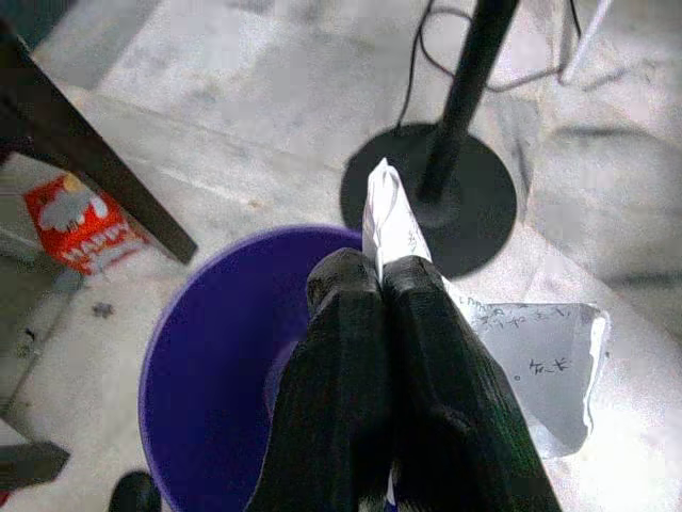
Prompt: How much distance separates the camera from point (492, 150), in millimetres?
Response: Approximately 719 millimetres.

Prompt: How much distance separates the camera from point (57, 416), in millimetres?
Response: Approximately 619 millimetres.

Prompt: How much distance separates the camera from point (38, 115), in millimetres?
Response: Approximately 352 millimetres.

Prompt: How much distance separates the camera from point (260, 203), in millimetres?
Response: Approximately 722 millimetres.

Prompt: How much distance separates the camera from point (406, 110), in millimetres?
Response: Approximately 773 millimetres.

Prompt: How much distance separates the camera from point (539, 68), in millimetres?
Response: Approximately 793 millimetres.

